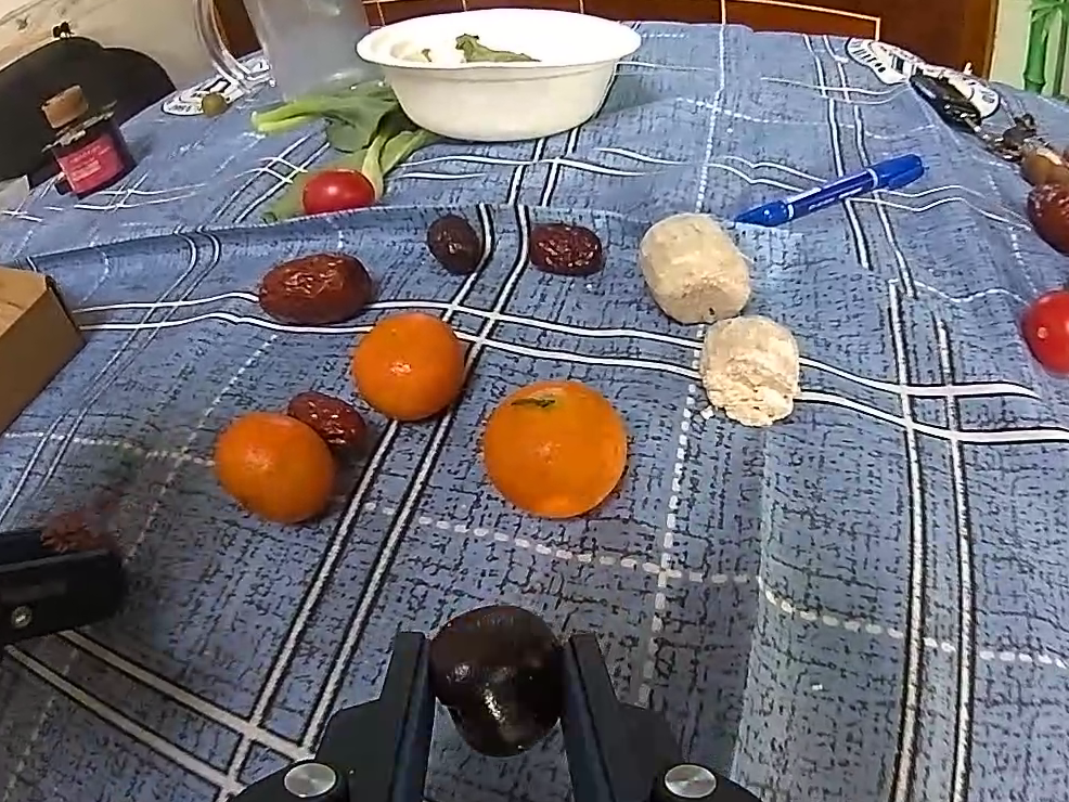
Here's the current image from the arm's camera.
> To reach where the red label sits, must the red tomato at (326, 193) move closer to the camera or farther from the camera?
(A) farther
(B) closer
(A) farther
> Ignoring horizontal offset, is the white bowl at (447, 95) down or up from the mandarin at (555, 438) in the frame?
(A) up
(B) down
(A) up
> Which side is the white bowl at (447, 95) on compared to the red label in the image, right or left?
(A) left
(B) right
(B) right
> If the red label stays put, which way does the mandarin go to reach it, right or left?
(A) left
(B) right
(A) left
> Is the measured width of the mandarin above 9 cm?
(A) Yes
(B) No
(B) No
